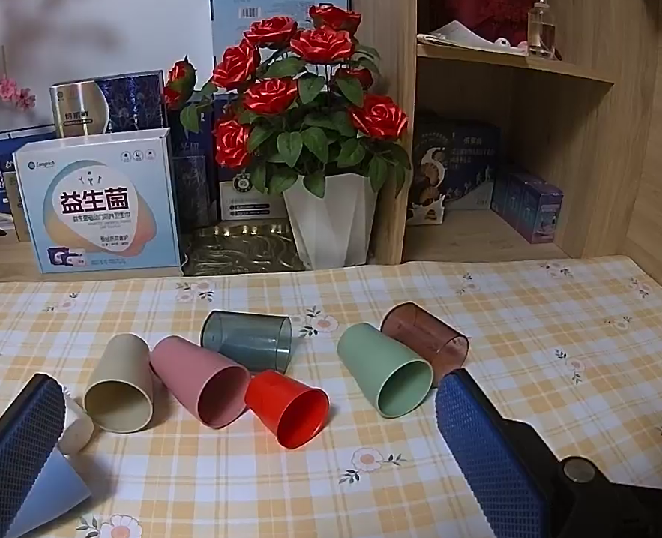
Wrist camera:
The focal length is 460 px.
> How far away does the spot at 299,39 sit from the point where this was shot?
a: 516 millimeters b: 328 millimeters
a: 516 millimeters
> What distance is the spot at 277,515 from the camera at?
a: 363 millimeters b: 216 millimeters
a: 363 millimeters
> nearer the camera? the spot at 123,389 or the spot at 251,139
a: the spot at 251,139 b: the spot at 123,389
b: the spot at 123,389
